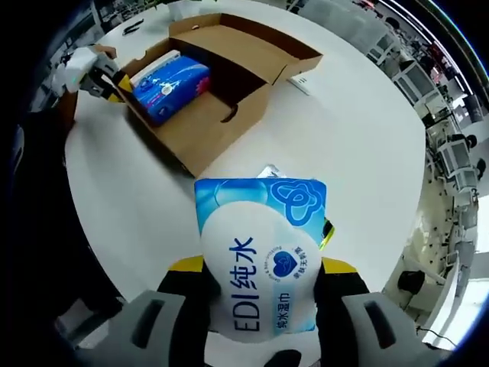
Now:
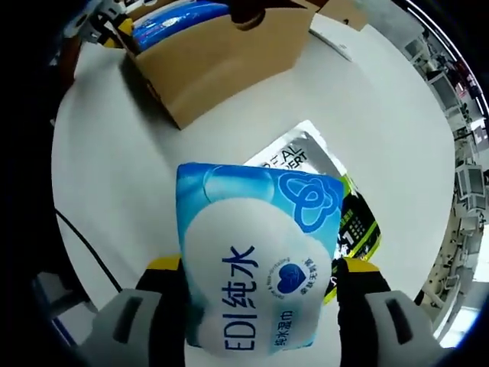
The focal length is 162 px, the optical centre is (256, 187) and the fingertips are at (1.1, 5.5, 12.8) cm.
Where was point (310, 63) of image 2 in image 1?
[276, 109]
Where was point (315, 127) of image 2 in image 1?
[288, 164]
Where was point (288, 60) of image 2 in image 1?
[258, 116]
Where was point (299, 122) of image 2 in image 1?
[273, 162]
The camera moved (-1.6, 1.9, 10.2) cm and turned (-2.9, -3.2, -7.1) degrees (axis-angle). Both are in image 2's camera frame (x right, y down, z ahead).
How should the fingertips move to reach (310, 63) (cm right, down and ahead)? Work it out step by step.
In image 1: (276, 109)
Lens distortion: too large to triangulate
Estimated depth ≈ 16.5 cm
Right of the camera ≈ 7.5 cm
Down from the camera ≈ -17.1 cm
Offset = (right, down, depth) - fingertips = (7.5, -17.1, 16.5) - (1.1, 5.5, 12.8) = (6.4, -22.6, 3.7) cm
Between the fingers? no
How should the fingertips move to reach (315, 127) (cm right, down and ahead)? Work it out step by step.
In image 1: (288, 164)
Lens distortion: too large to triangulate
Estimated depth ≈ 15.0 cm
Right of the camera ≈ 6.2 cm
Down from the camera ≈ -6.2 cm
Offset = (right, down, depth) - fingertips = (6.2, -6.2, 15.0) - (1.1, 5.5, 12.8) = (5.1, -11.7, 2.2) cm
Between the fingers? no
